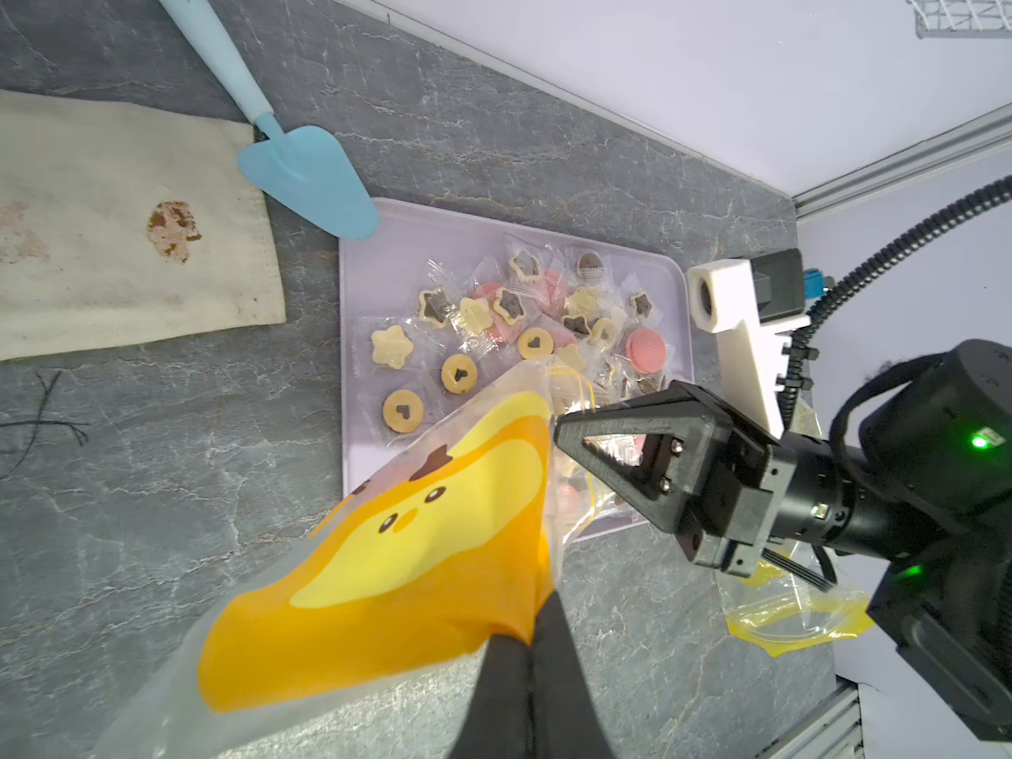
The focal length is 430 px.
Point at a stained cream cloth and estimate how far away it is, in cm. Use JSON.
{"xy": [73, 222], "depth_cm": 23.8}
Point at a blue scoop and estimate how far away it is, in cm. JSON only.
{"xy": [307, 178], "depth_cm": 30.4}
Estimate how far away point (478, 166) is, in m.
0.39
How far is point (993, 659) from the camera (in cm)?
16.9
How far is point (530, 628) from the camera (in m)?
0.08
